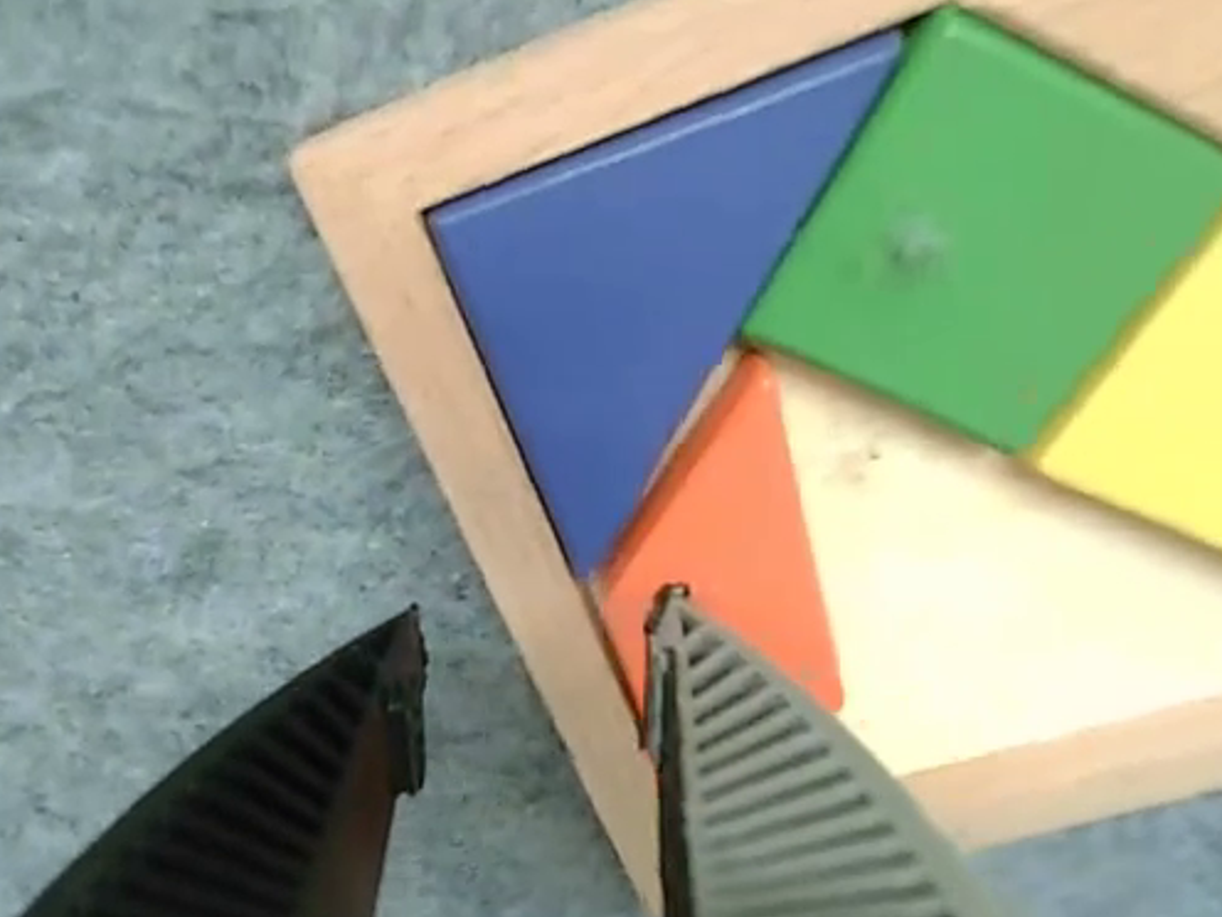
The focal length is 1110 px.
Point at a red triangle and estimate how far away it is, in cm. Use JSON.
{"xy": [718, 531], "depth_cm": 12.7}
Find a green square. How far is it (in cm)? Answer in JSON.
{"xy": [1008, 210], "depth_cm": 10.6}
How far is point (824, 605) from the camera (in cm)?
13.1
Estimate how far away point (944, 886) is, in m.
0.08
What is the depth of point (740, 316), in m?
0.11
